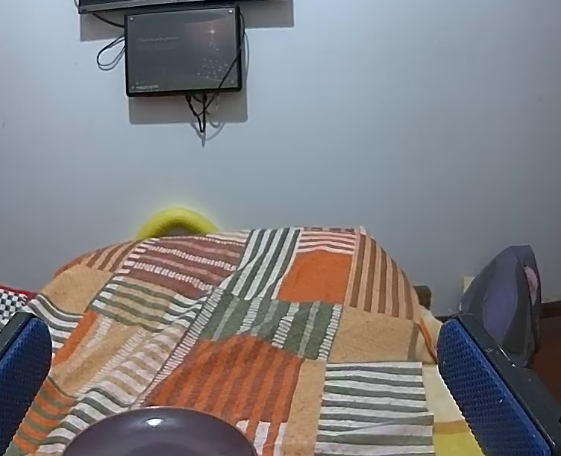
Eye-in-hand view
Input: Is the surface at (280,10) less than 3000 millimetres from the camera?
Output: yes
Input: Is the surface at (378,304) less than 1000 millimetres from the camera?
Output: yes
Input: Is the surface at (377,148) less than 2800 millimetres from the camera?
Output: yes
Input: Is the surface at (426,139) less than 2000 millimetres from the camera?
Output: yes
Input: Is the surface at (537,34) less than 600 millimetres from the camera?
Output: no
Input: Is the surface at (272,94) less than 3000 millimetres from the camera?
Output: yes
